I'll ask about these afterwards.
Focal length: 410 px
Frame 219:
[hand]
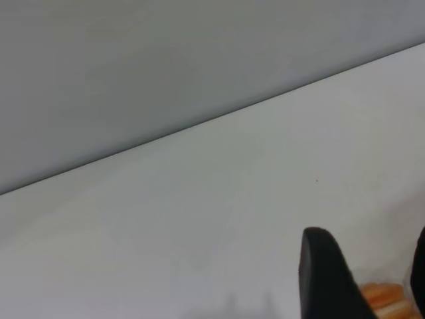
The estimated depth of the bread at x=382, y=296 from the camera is 37.0 cm.
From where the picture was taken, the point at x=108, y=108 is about 46.2 cm away.
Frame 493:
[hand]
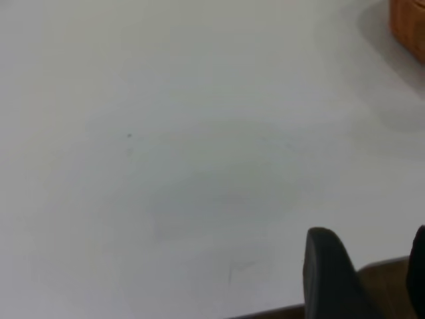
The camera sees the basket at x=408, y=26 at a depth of 50.1 cm.
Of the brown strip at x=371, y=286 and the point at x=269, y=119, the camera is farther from the point at x=269, y=119.
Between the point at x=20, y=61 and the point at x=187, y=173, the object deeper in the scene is the point at x=20, y=61.
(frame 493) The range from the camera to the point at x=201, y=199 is 46.0 cm.
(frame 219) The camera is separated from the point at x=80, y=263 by 44.9 cm.
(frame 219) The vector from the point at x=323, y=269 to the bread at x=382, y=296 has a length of 31.4 cm.
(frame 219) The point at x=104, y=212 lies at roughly 47.3 cm from the camera.
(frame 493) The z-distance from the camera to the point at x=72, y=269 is 43.4 cm.
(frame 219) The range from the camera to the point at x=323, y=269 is 9.7 cm.
